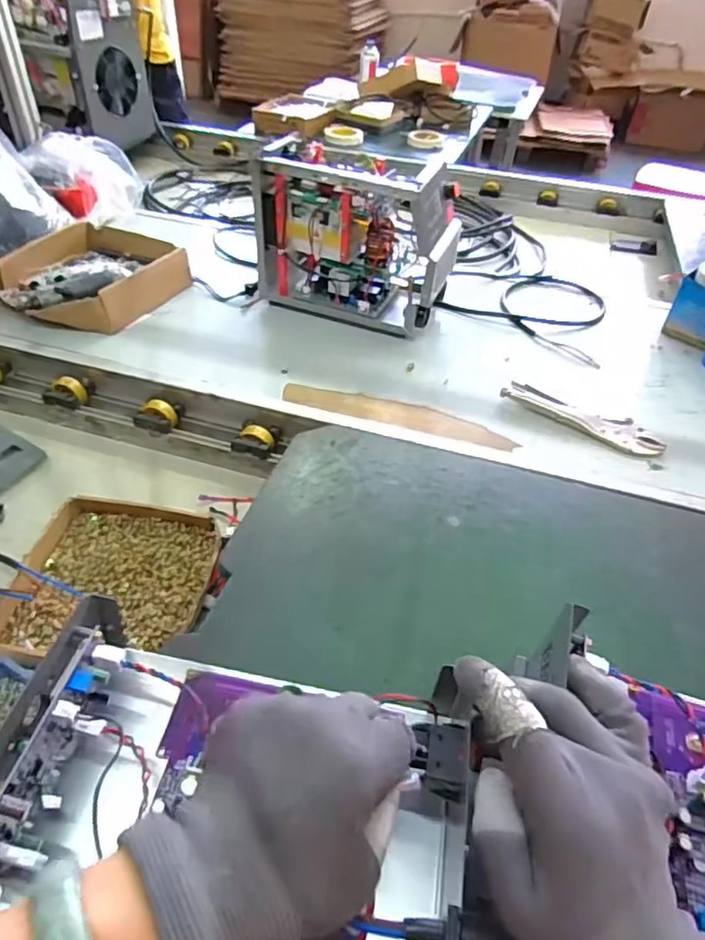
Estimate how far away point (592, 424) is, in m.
0.798
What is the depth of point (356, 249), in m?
0.868
